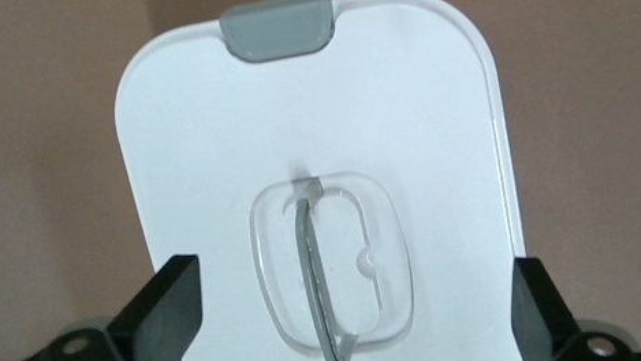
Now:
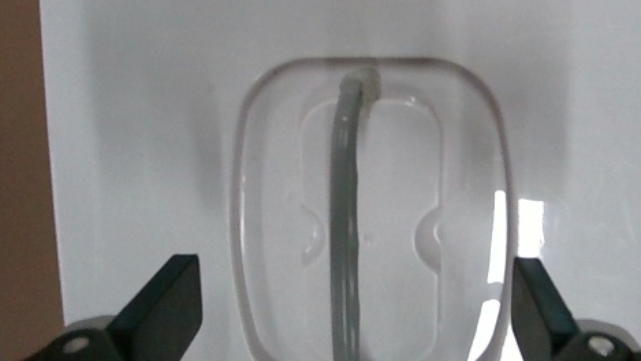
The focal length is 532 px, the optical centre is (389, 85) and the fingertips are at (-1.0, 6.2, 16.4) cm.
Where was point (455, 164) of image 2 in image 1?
[371, 222]
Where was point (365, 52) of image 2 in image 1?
[310, 174]
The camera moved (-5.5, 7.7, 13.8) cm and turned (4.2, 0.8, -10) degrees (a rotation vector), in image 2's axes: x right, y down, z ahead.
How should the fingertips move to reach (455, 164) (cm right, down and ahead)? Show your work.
Same point in image 1: (371, 222)
Lens distortion: small
With the camera's turn undone = (371, 222) rotated by (-4.2, -0.8, 10) degrees = (336, 258)
Parallax in x = 336 - 455 = -119 px
Pixels from centre = 336 - 389 = -53 px
Depth = (focal length * move right - pixels from centre * move ahead) / parallax = (532 * (-5.5) - (-53) * 13.8) / (-119) = (-2926 - (-731.4)) / (-119) = -2194.6 / (-119) = 18.4 cm
Right of the camera = (x - centre x) * depth / focal length = (455 - 389) * 18.4 / 532 = 2.3 cm
Down from the camera = (y - centre y) * depth / focal length = (164 - 85) * 18.4 / 532 = 2.7 cm
Offset = (right, down, depth) - fingertips = (2.3, 2.7, 18.4) - (-1.0, 6.2, 16.4) = (3.3, -3.5, 2.0) cm
Would closing now pinch that exact spot? no
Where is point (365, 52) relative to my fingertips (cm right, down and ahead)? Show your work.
Same point in image 1: (310, 174)
Lens distortion: small
With the camera's turn undone = (310, 174) rotated by (-4.2, -0.8, 10) degrees = (283, 199)
Parallax in y = 199 - 52 = 147 px
Pixels from centre = 199 - 85 = 114 px
Depth = (focal length * move down - pixels from centre * move ahead) / parallax = (532 * 7.7 - 114 * 13.8) / 147 = (4096.4 - 1573.2) / 147 = 2523.2 / 147 = 17.2 cm
Right of the camera = (x - centre x) * depth / focal length = (365 - 389) * 17.2 / 532 = -0.8 cm
Down from the camera = (y - centre y) * depth / focal length = (52 - 85) * 17.2 / 532 = -1.1 cm
Offset = (right, down, depth) - fingertips = (-0.8, -1.1, 17.2) - (-1.0, 6.2, 16.4) = (0.2, -7.3, 0.8) cm
Would closing now pinch that exact spot? no
